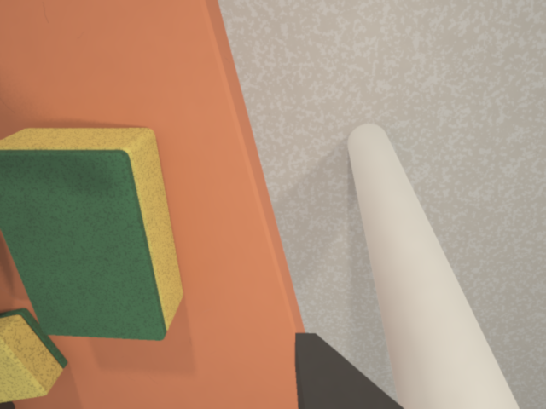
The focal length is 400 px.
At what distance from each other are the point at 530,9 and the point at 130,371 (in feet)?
2.95

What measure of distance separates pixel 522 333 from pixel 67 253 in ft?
4.17

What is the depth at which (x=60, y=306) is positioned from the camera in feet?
0.73

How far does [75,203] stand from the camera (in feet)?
0.62

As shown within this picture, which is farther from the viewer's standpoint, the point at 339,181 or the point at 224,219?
the point at 339,181

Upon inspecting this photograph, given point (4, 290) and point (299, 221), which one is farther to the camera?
point (299, 221)

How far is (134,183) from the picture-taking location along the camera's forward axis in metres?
0.19

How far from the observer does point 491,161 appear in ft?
2.97

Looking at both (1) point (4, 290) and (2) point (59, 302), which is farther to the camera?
(1) point (4, 290)

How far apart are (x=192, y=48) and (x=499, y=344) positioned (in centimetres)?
127.9

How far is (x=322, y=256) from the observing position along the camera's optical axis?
106.9 centimetres

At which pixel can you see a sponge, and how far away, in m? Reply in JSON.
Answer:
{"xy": [90, 231], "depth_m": 0.197}

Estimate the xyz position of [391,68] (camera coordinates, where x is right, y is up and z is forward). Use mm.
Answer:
(245, 282, 833)

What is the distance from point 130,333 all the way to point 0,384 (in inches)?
5.14

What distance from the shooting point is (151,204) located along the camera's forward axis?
20.7cm

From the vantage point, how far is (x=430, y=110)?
865mm

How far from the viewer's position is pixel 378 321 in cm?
115.8

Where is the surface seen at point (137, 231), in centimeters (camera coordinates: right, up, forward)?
(-6.6, -1.3, 19.5)
